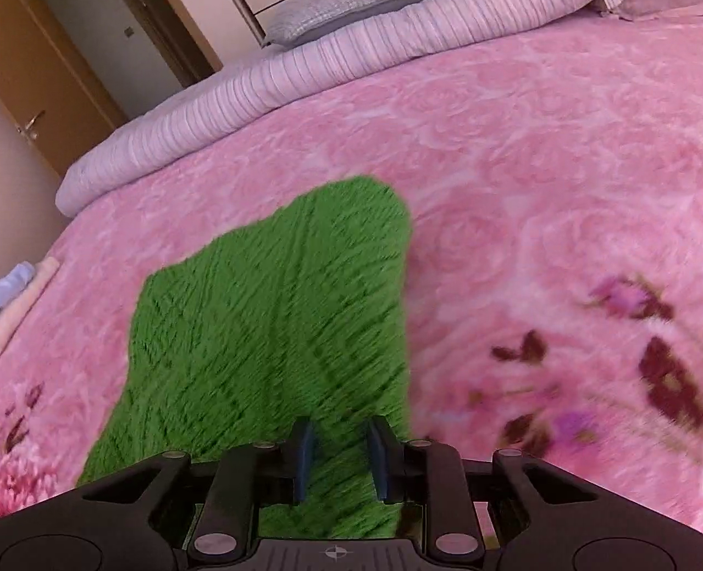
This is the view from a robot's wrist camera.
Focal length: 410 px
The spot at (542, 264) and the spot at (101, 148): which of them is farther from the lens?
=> the spot at (101, 148)
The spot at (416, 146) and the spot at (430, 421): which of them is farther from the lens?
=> the spot at (416, 146)
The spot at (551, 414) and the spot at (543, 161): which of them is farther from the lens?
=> the spot at (543, 161)
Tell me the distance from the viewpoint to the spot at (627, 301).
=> 0.188 m
